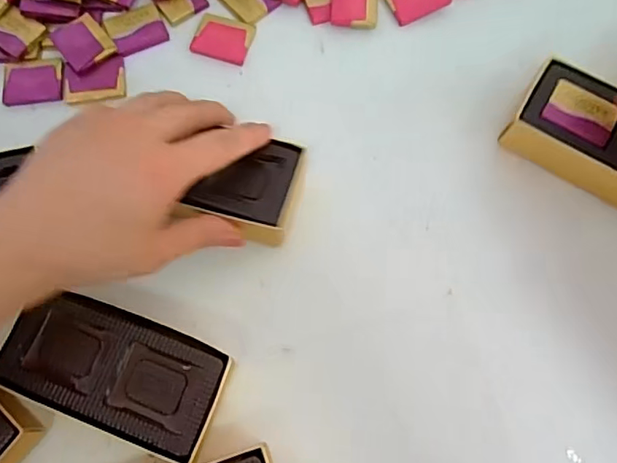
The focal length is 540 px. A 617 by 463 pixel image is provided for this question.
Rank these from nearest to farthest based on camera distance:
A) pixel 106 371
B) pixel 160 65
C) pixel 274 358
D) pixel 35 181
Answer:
pixel 35 181 < pixel 106 371 < pixel 274 358 < pixel 160 65

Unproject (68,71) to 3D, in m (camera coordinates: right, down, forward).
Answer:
(-0.164, -0.109, 0.350)

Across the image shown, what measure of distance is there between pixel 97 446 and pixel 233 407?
0.076m

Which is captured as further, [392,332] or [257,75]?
[257,75]

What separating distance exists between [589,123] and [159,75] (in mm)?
272

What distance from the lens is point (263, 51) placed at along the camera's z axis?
368 millimetres

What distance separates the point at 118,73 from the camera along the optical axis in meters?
0.356

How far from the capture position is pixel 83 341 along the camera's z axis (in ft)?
0.917

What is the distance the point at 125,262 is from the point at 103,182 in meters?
0.040

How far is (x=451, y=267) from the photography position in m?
0.329

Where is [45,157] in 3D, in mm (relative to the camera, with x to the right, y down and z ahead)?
(-129, -36, 254)

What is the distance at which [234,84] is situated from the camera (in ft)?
1.169

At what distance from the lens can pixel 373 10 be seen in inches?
14.70

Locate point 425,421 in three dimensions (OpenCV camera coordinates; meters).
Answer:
(0.062, 0.102, 0.303)

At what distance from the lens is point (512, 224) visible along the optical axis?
339 millimetres

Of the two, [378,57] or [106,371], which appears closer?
[106,371]

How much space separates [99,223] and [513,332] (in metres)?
0.231

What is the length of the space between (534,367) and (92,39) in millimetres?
344

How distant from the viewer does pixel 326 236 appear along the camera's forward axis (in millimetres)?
328

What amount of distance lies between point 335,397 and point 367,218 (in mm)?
106

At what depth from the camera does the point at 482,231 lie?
33.7cm

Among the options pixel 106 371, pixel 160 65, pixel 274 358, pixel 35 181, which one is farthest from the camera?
pixel 160 65
